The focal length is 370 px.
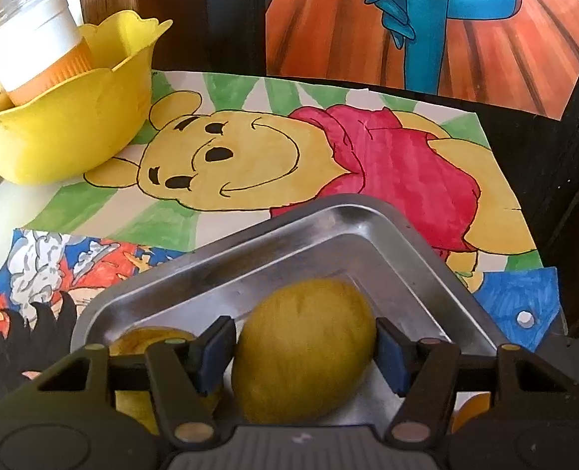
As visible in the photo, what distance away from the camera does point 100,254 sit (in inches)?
8.35

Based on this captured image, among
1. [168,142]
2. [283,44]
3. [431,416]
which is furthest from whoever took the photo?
[283,44]

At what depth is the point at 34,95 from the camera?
219 millimetres

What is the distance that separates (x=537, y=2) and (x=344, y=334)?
65.5 cm

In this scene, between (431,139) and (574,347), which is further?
(574,347)

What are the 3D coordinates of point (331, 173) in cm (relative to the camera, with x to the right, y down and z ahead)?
(3.2, -4.8, 28.0)

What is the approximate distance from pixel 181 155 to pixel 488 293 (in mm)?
259

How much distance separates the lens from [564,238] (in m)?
0.734

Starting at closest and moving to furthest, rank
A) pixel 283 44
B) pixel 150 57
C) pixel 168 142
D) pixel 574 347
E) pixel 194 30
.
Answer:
pixel 150 57
pixel 168 142
pixel 194 30
pixel 283 44
pixel 574 347

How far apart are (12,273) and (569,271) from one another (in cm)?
99.8

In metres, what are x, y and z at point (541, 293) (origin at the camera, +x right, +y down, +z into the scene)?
(0.149, 0.035, 0.180)

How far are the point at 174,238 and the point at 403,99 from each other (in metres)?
0.283

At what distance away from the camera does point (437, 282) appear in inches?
7.28

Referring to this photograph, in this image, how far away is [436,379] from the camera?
80 millimetres

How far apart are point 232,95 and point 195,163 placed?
4.27 inches

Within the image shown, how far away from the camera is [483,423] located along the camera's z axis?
0.053m

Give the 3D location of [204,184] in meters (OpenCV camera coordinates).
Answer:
(-0.064, -0.037, 0.270)

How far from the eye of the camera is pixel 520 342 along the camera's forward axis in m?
0.167

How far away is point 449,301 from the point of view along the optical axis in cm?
17.9

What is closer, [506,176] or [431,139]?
[431,139]

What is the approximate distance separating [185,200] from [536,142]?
28.34 inches

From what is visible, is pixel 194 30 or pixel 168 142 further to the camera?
pixel 194 30

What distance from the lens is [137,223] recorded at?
0.778 ft
